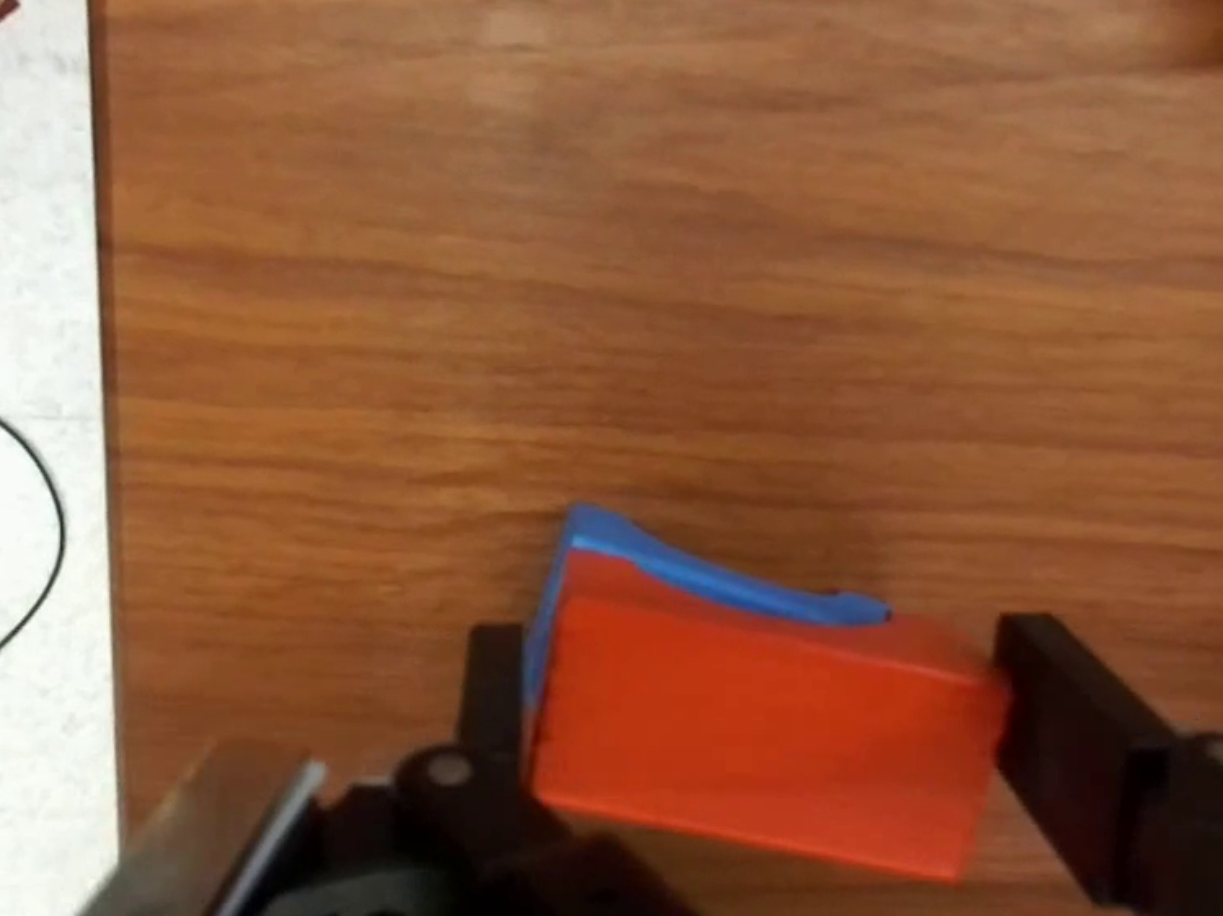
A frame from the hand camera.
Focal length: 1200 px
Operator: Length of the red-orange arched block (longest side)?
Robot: About 6.0 cm
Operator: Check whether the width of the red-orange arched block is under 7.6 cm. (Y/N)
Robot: Y
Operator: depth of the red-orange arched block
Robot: About 15.9 cm
